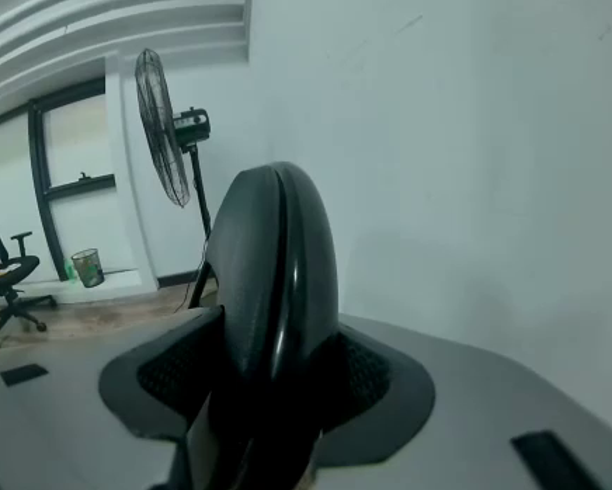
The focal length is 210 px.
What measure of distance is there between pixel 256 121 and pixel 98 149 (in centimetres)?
128.2

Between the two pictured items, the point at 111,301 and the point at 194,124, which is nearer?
the point at 194,124

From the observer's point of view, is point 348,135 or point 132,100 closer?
point 348,135

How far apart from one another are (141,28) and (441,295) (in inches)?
80.55

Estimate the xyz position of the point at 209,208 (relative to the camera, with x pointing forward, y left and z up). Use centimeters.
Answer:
(134.2, 65.6, 24.1)

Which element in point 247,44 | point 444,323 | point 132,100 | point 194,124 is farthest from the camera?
point 247,44

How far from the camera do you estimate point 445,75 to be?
23.3cm

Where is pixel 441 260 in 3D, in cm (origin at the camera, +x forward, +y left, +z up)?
(35.3, -23.4, -3.2)

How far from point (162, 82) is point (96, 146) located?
105.1cm

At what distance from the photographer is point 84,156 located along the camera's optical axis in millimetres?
1017

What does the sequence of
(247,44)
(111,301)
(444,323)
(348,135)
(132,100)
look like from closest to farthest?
(444,323) → (348,135) → (132,100) → (247,44) → (111,301)

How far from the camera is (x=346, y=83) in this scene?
426 mm

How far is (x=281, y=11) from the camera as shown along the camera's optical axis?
0.54 m

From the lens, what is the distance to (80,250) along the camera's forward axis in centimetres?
120.7

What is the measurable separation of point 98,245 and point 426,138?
6.976 feet

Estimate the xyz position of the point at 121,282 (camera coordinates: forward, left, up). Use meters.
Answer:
(1.269, 1.383, -0.348)

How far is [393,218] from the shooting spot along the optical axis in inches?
17.23

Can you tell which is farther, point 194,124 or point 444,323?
point 194,124

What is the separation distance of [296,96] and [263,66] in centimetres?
50.5

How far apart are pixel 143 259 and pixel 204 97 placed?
3.994ft

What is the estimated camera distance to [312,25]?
43.5 centimetres

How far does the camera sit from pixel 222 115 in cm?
118.2

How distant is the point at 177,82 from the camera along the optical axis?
98.5 cm
